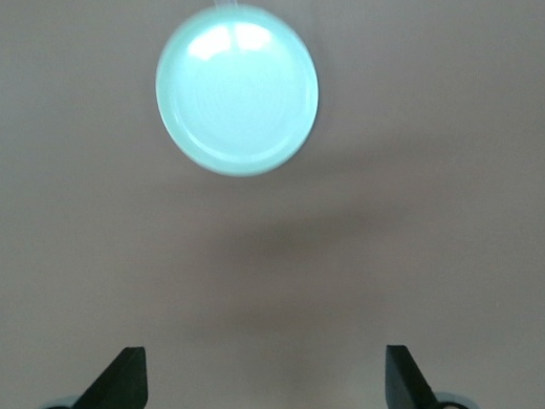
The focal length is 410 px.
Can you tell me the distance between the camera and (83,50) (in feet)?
1.54

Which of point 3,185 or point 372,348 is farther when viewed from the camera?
point 372,348

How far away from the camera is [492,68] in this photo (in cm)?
45.3

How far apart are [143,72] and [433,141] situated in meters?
0.35

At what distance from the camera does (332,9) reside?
0.44 m

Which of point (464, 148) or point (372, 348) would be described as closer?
point (464, 148)

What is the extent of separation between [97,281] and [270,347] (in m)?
0.26

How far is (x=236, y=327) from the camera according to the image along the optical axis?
58.5 cm

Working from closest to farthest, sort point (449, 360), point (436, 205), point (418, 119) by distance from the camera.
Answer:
point (418, 119)
point (436, 205)
point (449, 360)

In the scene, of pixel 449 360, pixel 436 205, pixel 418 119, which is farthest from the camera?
pixel 449 360

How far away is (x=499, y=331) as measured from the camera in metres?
0.57

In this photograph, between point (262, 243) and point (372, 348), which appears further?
point (372, 348)

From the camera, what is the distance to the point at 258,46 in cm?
45.5

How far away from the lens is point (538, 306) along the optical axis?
554 mm

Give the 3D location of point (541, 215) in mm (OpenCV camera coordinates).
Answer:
(350, 14, 510)

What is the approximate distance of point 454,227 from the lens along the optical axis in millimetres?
520

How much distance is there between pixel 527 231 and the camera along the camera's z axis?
1.698 feet

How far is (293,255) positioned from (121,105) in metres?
0.28

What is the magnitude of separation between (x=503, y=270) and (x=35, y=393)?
2.328ft

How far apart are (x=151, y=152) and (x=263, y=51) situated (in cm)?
18.3

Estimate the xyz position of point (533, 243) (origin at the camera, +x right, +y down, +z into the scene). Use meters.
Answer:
(0.349, 0.053, 0.523)

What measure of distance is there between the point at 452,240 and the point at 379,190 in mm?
123

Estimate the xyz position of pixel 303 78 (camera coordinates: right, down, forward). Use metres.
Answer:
(0.036, -0.144, 0.462)
